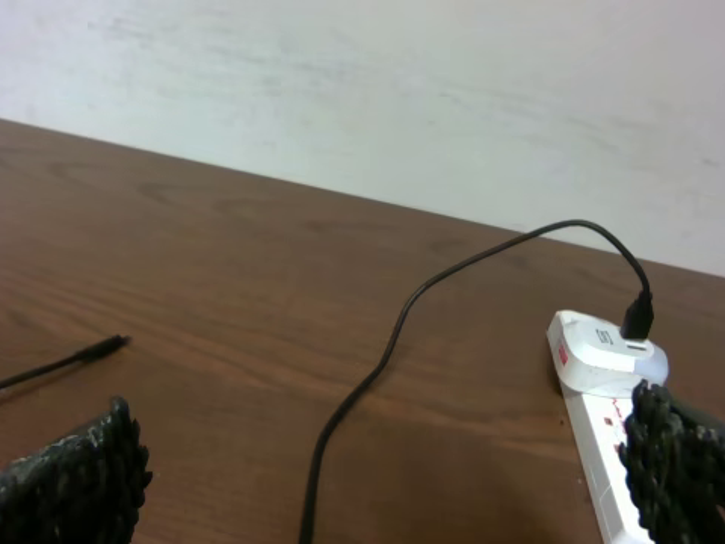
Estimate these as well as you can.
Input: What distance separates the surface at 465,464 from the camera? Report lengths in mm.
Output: 297 mm from the camera.
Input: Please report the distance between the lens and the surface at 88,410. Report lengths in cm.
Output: I'd estimate 29.3 cm.
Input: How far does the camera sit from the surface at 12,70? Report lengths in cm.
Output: 62.1 cm or so.
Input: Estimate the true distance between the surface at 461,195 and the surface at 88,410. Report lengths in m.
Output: About 0.453 m, straight-line.
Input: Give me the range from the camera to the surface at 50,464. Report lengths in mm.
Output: Maybe 75 mm.
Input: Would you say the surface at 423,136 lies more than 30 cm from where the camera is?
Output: Yes.
